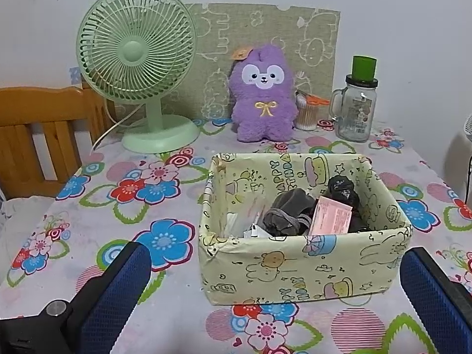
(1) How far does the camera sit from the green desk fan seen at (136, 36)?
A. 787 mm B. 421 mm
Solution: B
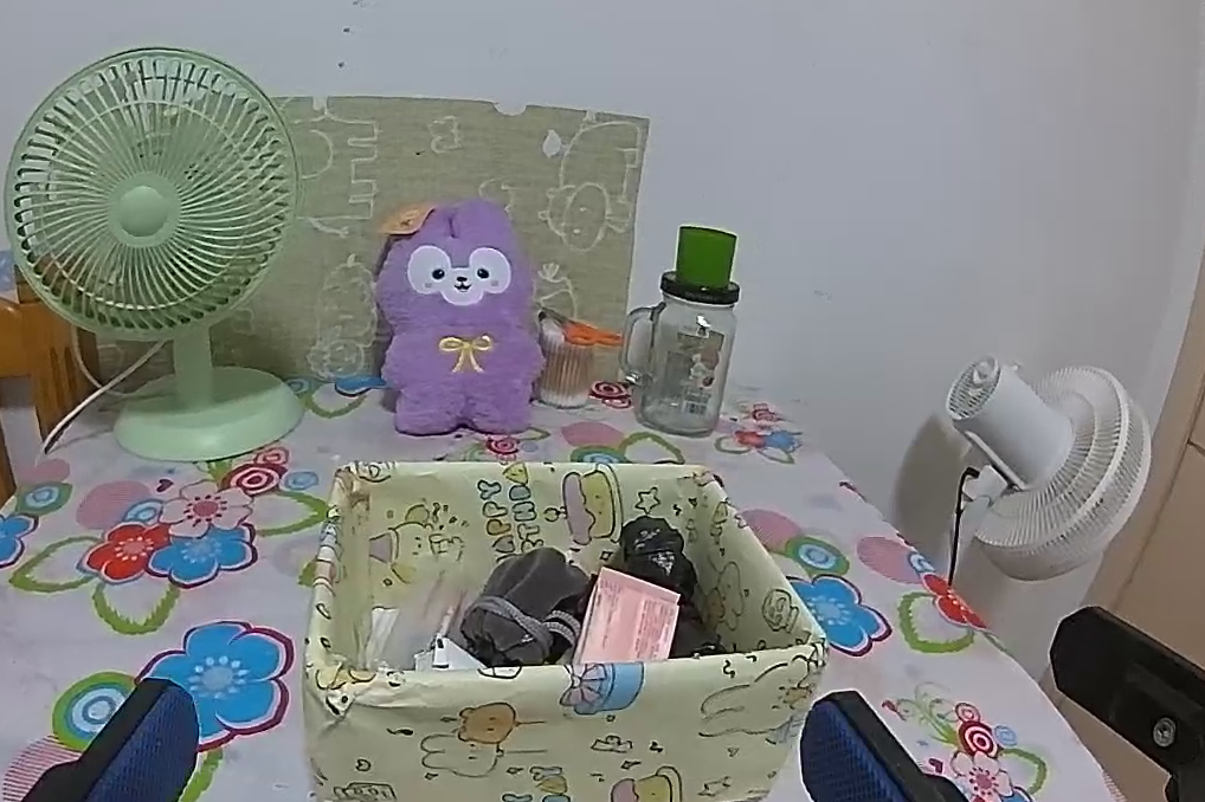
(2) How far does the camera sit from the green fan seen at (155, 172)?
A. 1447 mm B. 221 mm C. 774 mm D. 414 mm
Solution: D
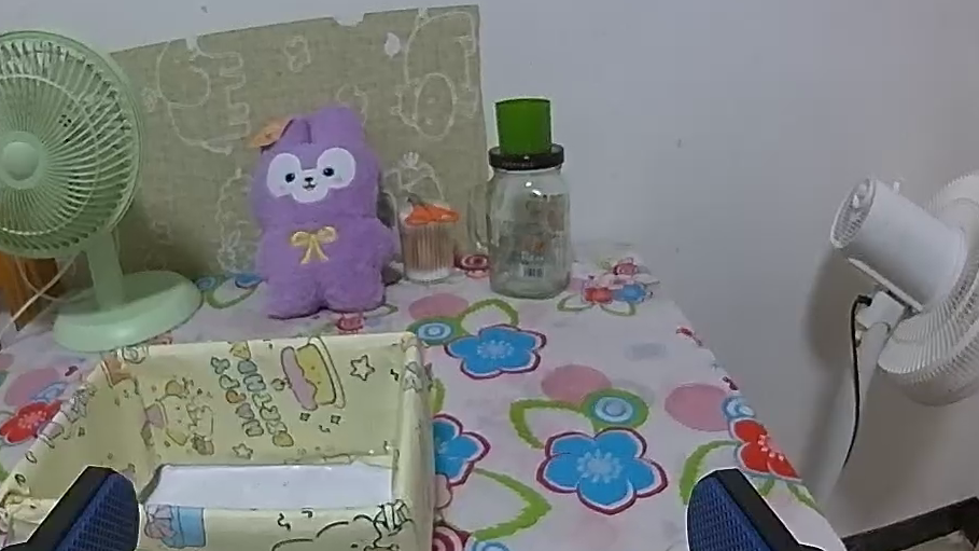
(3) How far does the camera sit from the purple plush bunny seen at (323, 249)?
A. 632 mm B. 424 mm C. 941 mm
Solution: A
